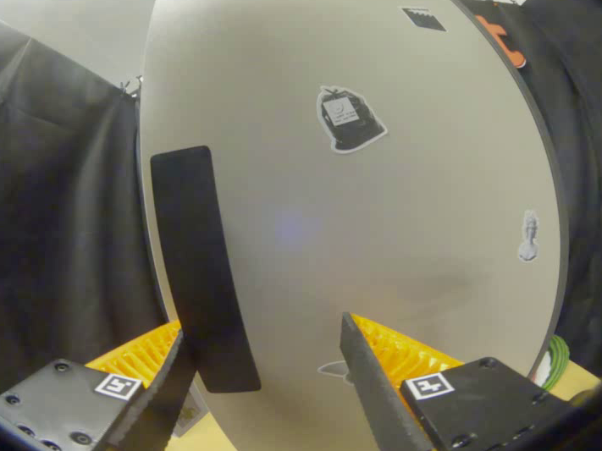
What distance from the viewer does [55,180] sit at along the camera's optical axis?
20.34 inches

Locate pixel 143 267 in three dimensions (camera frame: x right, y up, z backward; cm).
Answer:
(-50.2, -16.5, -78.4)

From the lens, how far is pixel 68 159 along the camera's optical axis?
56.2cm

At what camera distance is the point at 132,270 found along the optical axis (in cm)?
73.6

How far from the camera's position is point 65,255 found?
1.720 ft

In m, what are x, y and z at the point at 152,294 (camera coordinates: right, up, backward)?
(-0.475, -0.265, -0.788)

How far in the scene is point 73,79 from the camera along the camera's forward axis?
528mm

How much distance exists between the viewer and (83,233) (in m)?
0.594

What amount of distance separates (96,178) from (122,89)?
48.2cm

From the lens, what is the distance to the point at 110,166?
2.397ft

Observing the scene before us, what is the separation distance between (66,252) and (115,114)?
60.0 centimetres

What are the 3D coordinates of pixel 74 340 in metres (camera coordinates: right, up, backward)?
(-0.562, -0.355, -0.467)

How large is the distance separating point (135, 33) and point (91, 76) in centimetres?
113.5

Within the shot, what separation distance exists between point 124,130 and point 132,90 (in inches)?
10.32

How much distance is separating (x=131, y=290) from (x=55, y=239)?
29.9 centimetres

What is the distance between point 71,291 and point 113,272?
16.5 cm

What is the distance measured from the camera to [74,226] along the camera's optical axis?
568 mm

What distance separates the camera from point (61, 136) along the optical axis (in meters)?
0.526
